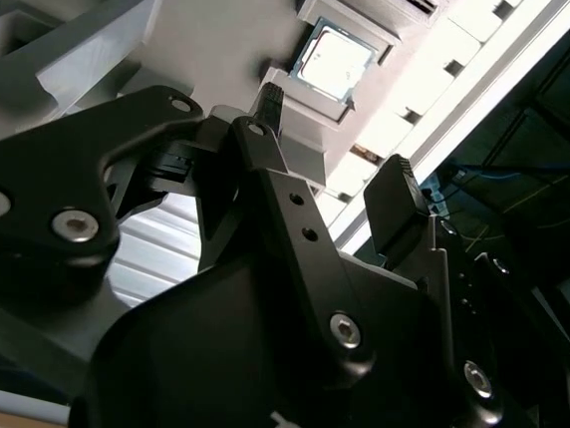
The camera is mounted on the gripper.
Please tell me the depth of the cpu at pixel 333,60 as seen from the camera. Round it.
I'd say 22 cm.
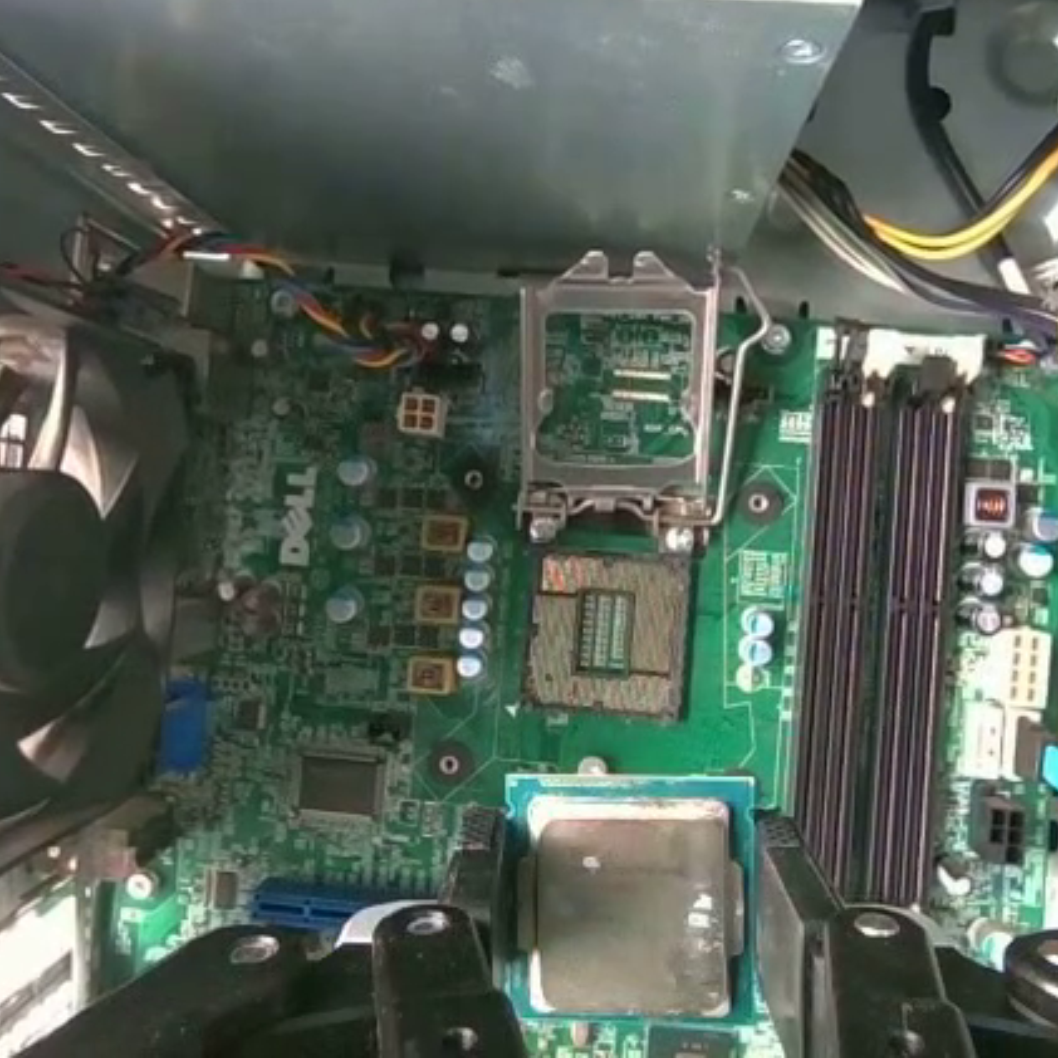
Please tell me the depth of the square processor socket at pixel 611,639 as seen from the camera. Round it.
I'd say 26 cm.
